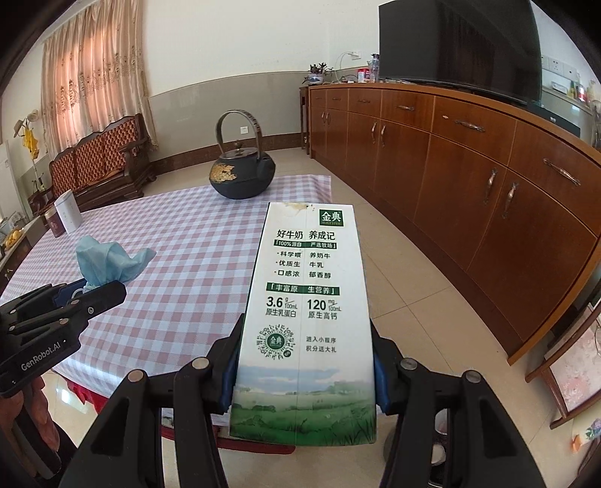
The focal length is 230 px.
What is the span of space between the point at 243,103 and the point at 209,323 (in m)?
2.598

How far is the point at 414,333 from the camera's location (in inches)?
27.61

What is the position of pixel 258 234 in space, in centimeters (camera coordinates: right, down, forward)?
(-7.3, -3.9, 36.7)

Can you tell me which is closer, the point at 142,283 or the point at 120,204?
the point at 142,283

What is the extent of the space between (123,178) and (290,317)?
227.9cm

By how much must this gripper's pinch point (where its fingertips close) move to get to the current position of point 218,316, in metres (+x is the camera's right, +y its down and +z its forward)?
(-0.098, 0.029, 0.115)

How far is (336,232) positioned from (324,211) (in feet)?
0.061

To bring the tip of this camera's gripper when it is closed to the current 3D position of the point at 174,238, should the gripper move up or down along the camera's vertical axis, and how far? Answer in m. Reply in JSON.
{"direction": "up", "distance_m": 0.073}

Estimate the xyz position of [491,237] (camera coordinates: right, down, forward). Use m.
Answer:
(0.651, -0.075, 0.601)

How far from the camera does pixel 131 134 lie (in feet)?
5.494

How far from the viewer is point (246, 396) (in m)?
0.071

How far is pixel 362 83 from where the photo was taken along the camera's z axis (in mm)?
1026

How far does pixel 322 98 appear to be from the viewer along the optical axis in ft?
5.159

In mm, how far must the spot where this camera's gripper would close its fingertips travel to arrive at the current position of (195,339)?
157

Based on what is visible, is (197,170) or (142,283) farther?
(197,170)

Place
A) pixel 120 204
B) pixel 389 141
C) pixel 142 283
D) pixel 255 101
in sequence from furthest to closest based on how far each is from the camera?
1. pixel 255 101
2. pixel 389 141
3. pixel 120 204
4. pixel 142 283

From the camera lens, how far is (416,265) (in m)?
0.952

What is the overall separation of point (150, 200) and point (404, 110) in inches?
42.35

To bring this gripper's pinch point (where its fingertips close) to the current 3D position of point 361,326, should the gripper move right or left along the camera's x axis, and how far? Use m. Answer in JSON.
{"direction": "right", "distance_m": 0.022}

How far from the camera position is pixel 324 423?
0.065 meters

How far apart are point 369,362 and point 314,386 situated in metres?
0.022

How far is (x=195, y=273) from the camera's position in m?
0.301

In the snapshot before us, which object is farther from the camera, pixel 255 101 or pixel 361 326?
pixel 255 101

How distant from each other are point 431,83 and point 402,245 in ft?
3.093

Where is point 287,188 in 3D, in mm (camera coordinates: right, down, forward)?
(-35, -157, 499)

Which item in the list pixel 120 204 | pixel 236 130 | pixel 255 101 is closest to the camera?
pixel 120 204

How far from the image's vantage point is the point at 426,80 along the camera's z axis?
33.25 inches
